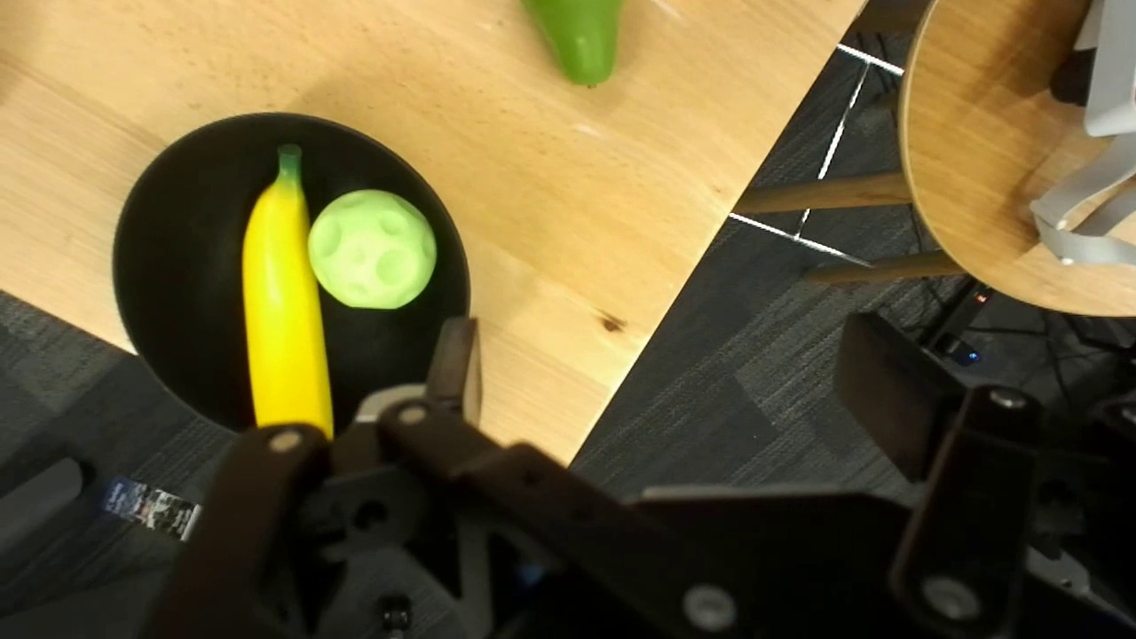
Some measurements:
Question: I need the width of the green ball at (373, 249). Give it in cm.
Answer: 6.4 centimeters

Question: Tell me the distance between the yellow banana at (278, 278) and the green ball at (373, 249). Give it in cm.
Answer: 6.1 centimeters

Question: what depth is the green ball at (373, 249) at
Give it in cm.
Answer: 32.9 centimeters

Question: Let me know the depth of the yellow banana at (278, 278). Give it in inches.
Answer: 13.7 inches

